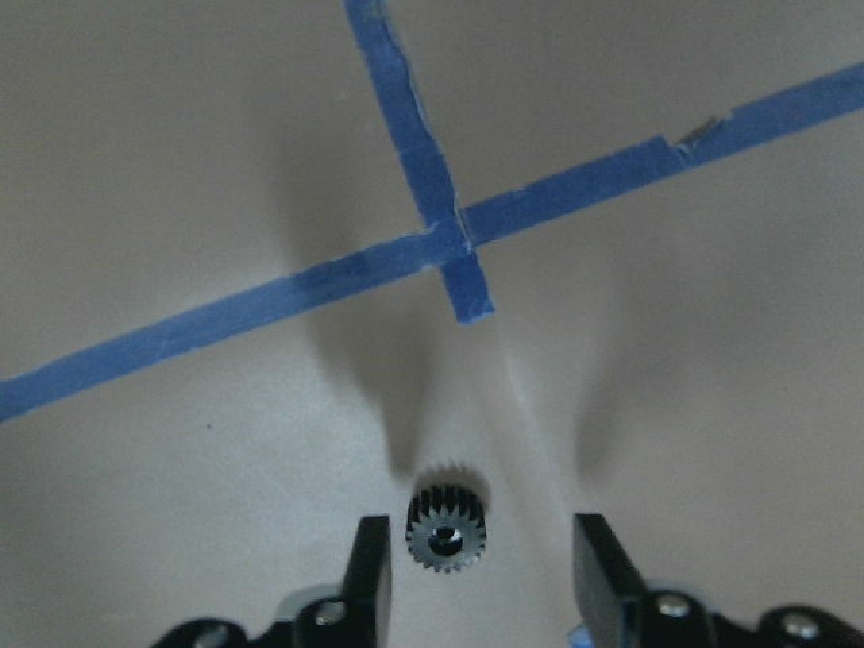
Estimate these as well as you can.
How far is the small dark toothed bearing gear in front of your fingers, counting only the gripper's forward direction?
Still 0.009m.
How far to the side of the end effector does the small dark toothed bearing gear lie?
Just about 0.009m to the left.
